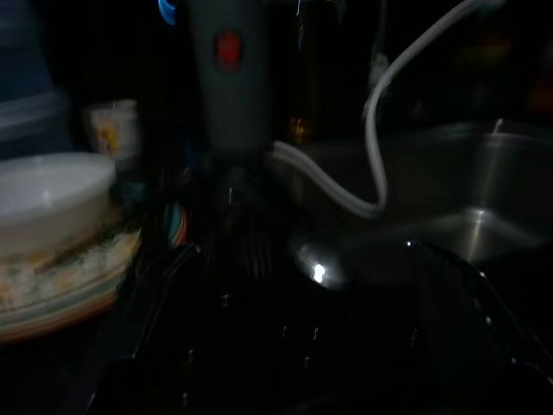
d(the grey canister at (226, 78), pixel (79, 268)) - 14 inches
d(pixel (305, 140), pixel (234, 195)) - 12 inches
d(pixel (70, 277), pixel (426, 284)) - 9 inches
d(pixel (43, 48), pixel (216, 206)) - 14 inches
